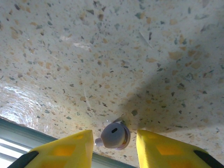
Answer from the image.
1. Please report the distance between the lens and the table at (105, 52). (in metres)
0.064 m
2. Checking: how far is the lilac earbud at (114, 134) from my camera right now, in metres?
0.083 m
3. Need to know if pixel (124, 73) is further from the camera than pixel (62, 119). Write 1 for yes and 0 for no.
0
4. How much more distant from the viewpoint is pixel (43, 91) than pixel (182, 75), in metres?
0.023 m
5. Could you estimate how far pixel (143, 144) is from the camera, in metres?
0.075 m
6. The lilac earbud at (114, 134) and the table at (105, 52): distance, in metres?
0.050 m
